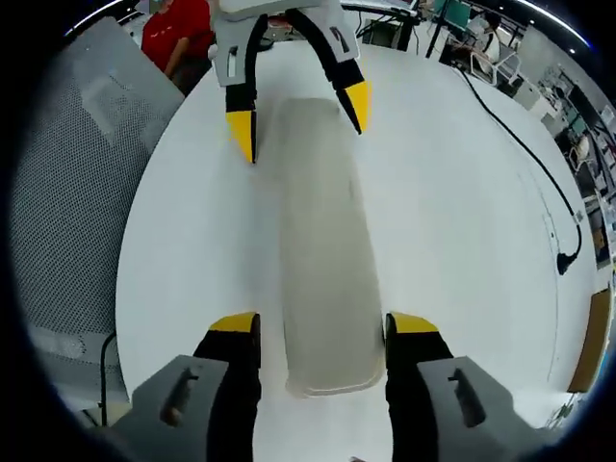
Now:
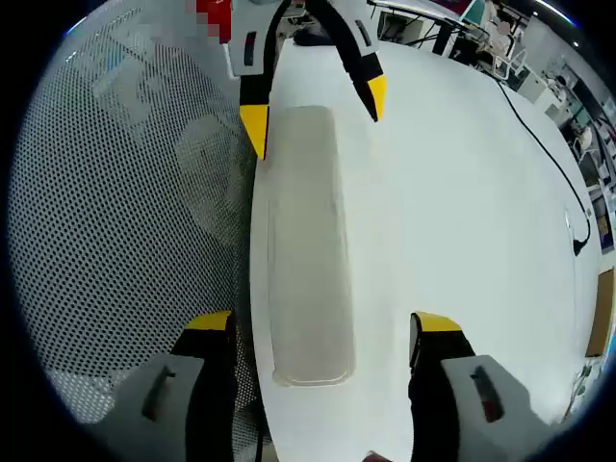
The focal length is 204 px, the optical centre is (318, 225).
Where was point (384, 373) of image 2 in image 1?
hidden
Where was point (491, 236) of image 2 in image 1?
[374, 240]
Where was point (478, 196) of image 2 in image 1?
[362, 184]
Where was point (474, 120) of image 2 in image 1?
[402, 99]
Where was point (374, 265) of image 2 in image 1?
[187, 257]
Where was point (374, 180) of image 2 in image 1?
[214, 172]
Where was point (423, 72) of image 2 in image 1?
hidden
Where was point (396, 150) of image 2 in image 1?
hidden
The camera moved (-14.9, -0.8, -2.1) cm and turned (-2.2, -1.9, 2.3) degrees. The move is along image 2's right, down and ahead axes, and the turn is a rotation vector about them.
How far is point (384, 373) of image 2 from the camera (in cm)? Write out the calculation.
Match in image 1: hidden, so can't triangulate
Estimated depth ≈ 13.3 cm
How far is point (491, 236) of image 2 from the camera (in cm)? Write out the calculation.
Match in image 1: (374, 240)
Lens distortion: too large to triangulate
Estimated depth ≈ 16.9 cm
